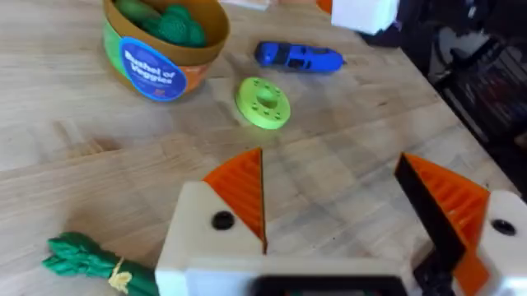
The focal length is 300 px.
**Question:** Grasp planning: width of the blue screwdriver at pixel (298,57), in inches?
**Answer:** 1.8in

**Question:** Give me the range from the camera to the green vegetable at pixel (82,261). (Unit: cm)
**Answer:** 23.5cm

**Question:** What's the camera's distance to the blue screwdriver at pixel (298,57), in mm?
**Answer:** 531mm

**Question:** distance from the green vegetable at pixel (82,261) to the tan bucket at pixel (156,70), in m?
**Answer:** 0.195m

